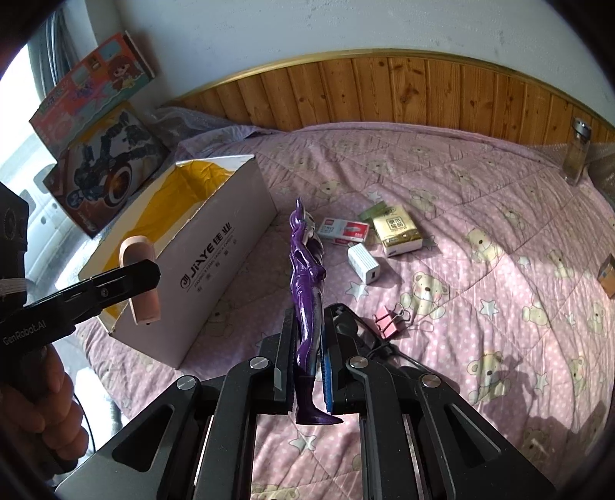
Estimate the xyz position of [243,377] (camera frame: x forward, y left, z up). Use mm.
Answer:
(71, 21, -41)

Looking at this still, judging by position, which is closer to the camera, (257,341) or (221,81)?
(257,341)

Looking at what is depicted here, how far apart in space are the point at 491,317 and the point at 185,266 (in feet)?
1.216

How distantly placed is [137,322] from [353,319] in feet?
0.664

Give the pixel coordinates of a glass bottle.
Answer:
(577, 154)

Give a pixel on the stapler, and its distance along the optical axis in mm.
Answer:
[140, 254], 124 mm

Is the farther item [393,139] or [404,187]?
[393,139]

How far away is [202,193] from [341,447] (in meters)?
0.501

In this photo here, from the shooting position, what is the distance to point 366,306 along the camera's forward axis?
0.268 meters

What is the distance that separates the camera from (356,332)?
0.759ft

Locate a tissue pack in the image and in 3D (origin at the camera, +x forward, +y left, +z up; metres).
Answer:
(398, 231), at (0.296, -0.124, 0.031)

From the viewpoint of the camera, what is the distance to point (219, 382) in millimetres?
72

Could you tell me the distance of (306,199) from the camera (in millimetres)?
419

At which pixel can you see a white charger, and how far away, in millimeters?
(365,264), 273 millimeters

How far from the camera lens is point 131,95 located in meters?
0.575

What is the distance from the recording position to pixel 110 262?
0.330 meters

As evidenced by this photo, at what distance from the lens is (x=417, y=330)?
23.2 centimetres

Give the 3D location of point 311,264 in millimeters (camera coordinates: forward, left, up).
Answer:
(113, -3, -4)

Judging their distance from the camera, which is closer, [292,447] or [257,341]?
[292,447]

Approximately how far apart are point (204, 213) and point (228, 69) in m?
0.620

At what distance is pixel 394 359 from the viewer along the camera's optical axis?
219mm
